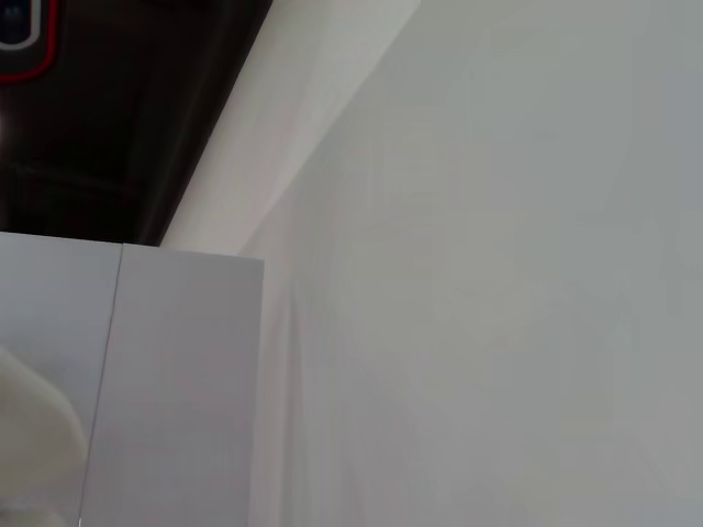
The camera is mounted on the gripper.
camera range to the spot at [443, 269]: 106.0cm
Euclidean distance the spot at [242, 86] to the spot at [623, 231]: 226.8cm
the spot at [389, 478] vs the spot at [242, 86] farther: The spot at [242, 86]
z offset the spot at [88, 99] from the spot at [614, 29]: 278.1cm
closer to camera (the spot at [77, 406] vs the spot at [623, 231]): The spot at [623, 231]
